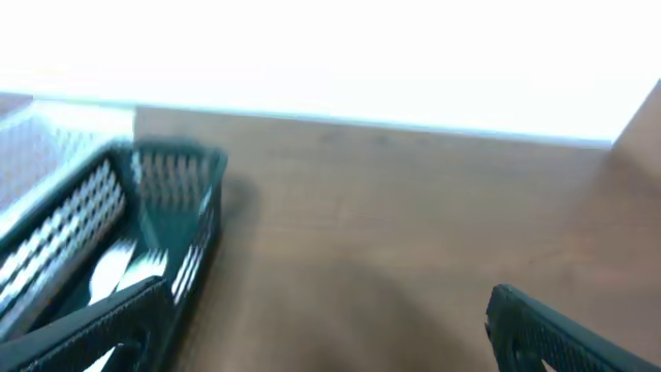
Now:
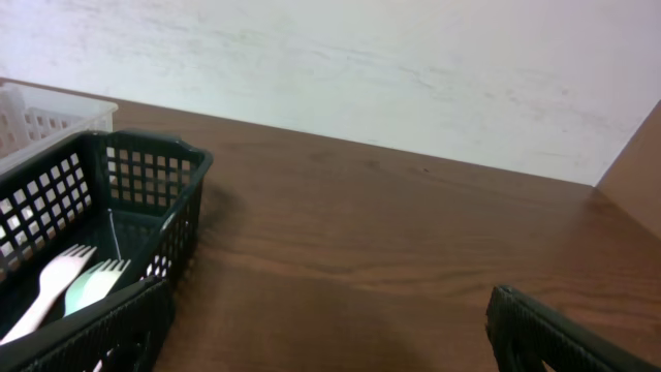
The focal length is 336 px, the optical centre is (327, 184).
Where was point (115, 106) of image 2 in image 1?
[133, 114]
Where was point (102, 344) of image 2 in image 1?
on the gripper
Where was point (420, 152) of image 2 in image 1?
[430, 126]
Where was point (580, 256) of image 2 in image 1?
[593, 218]
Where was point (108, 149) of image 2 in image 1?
[134, 156]
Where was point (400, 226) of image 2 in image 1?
[411, 203]
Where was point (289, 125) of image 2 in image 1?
[298, 112]
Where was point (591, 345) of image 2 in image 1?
on the gripper
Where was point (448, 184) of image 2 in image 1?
[458, 156]
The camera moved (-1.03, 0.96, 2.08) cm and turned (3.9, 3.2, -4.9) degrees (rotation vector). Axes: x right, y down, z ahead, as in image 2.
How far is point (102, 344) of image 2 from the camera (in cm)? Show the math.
Same point in image 1: it moves with the camera, so can't triangulate
Estimated depth: about 6.9 cm
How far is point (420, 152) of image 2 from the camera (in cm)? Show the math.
Same point in image 1: (430, 126)
Lens distortion: small
Corrected for the turn = (430, 126) rotated by (-3.9, -3.2, 4.9) degrees = (413, 158)
Shift in x = 413 - 420 = -7 px, too small to triangulate
Estimated depth: about 62.2 cm
